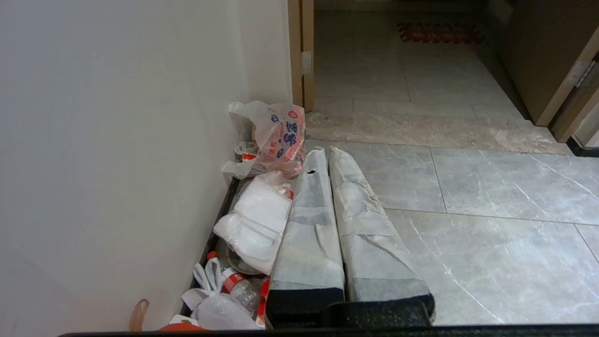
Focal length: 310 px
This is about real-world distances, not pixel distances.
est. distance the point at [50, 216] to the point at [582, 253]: 1.32 m.
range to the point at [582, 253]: 0.93 m.
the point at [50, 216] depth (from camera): 0.40 m.
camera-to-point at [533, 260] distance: 0.92 m.
